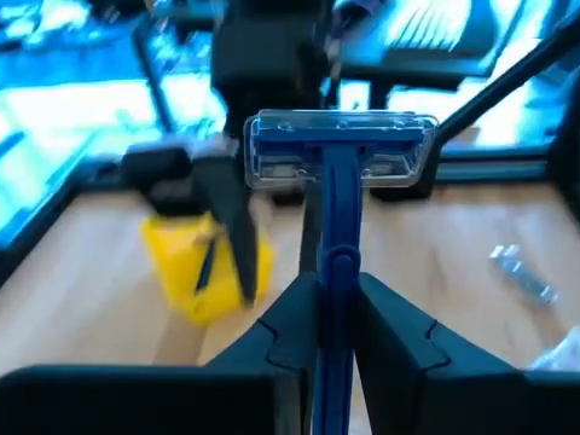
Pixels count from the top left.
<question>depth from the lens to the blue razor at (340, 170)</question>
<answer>about 3.9 inches</answer>
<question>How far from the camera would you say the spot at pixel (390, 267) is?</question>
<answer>about 17.6 inches</answer>
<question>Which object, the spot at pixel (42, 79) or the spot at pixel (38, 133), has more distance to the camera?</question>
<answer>the spot at pixel (42, 79)</answer>
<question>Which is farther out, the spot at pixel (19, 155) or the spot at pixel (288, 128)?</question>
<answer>the spot at pixel (19, 155)</answer>
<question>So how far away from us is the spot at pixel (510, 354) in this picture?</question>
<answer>about 13.8 inches</answer>
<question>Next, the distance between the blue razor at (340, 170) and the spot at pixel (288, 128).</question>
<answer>about 0.7 inches</answer>
